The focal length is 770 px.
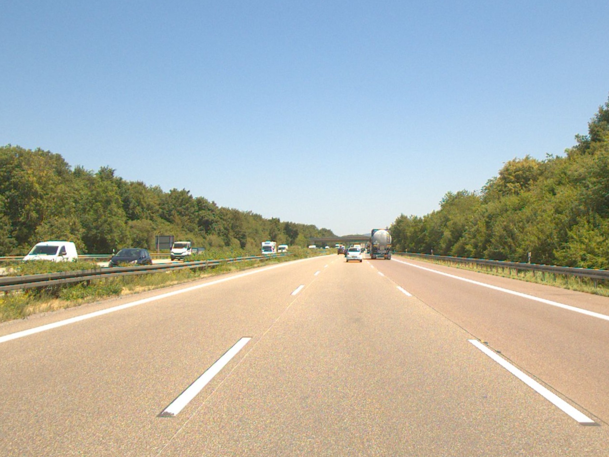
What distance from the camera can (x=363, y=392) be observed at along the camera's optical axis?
320 inches

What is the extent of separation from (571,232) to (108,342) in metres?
38.1

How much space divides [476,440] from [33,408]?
4133mm

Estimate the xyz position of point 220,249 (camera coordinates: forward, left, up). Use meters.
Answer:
(50.91, 5.46, -1.33)

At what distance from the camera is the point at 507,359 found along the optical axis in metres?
10.4

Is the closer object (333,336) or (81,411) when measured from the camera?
(81,411)

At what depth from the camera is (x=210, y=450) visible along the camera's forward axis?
5744mm

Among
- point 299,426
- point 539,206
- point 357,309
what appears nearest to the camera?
point 299,426

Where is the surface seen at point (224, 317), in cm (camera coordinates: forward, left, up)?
(1685, 171, -182)

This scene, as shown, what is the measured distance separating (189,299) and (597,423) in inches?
652

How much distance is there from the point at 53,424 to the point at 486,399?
4059 millimetres

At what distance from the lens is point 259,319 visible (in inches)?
640

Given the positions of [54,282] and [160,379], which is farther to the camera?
[54,282]

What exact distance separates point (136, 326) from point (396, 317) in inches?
216

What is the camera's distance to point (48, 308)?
1913cm

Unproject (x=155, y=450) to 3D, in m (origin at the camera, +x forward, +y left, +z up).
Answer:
(5.81, 1.10, -1.56)

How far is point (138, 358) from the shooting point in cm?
1060

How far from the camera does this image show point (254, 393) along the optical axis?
26.8 ft

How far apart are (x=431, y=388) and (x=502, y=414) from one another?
138 centimetres

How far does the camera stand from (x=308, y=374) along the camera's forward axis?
9.22 m

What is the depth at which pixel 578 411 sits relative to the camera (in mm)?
7116

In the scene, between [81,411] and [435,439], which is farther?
[81,411]

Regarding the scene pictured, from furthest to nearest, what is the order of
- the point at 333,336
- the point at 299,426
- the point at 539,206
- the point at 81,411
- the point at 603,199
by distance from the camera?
the point at 539,206, the point at 603,199, the point at 333,336, the point at 81,411, the point at 299,426
